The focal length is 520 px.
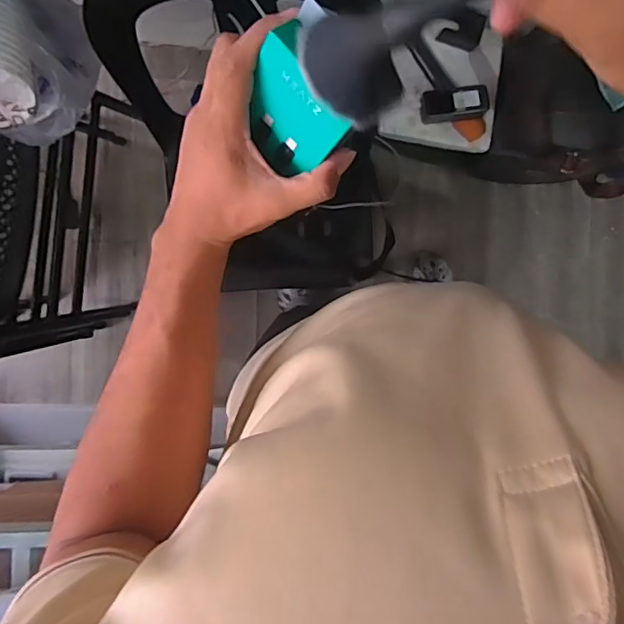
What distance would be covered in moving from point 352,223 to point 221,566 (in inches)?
33.60

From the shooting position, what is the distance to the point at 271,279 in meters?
1.084

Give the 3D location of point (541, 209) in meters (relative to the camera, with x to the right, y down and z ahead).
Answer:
(0.637, -0.283, 1.349)

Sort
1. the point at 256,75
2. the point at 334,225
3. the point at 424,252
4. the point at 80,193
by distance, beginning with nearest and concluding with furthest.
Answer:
1. the point at 256,75
2. the point at 334,225
3. the point at 80,193
4. the point at 424,252

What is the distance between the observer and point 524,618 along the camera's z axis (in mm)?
148

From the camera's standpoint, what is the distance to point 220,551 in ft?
0.642

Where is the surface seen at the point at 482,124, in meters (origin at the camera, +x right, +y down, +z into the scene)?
(0.347, -0.382, 0.989)

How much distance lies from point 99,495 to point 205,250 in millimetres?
176

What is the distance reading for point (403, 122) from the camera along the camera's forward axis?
39.85 inches

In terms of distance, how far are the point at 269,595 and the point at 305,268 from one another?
0.918 m

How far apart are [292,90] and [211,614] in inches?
10.31

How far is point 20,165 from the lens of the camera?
3.377ft

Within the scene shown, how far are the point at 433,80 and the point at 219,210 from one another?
798 mm

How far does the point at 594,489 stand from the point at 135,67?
0.733 m

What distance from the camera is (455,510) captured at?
0.590ft

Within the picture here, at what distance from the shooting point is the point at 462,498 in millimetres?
183

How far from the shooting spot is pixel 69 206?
1.120 metres

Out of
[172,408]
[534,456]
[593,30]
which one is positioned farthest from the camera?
[172,408]

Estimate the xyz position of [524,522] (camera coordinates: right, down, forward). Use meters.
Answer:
(0.069, 0.067, 0.169)

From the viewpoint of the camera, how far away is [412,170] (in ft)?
4.399

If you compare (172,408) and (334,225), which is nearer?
(172,408)

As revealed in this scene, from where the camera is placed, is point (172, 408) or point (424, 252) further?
point (424, 252)

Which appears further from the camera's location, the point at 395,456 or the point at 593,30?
the point at 395,456
